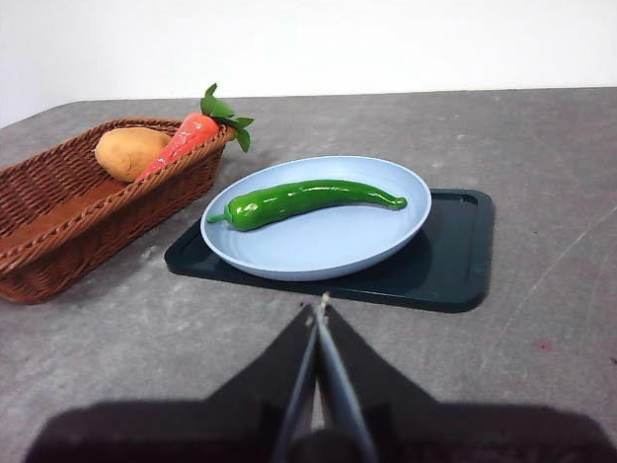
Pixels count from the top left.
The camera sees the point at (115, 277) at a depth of 38.7 centimetres.
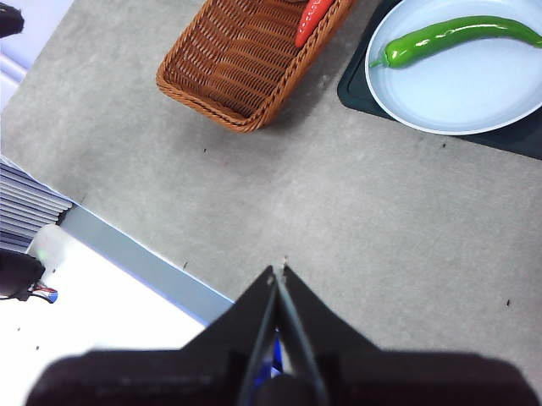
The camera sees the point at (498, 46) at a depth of 40.7 centimetres.
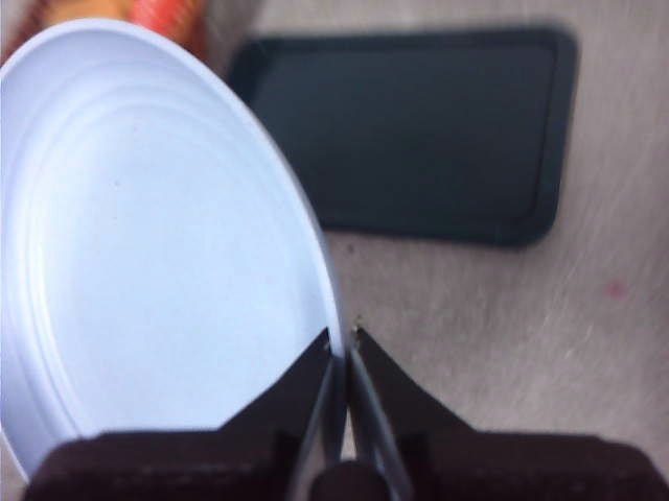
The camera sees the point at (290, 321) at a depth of 14.9 centimetres.
